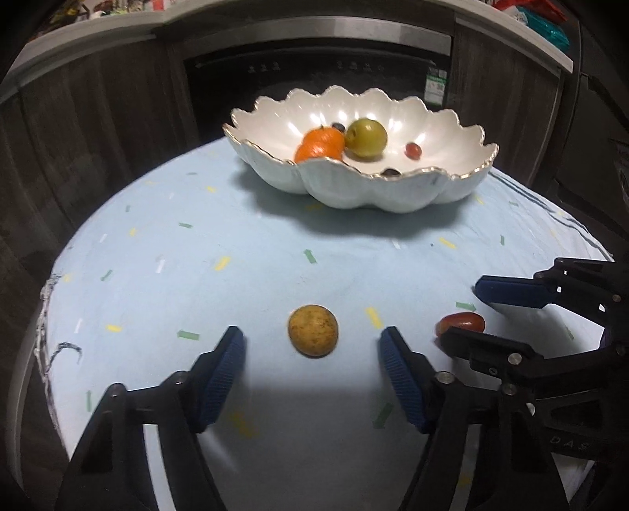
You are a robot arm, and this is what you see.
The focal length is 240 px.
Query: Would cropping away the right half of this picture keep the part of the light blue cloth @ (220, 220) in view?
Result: yes
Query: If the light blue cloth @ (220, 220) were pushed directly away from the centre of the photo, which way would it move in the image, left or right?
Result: left
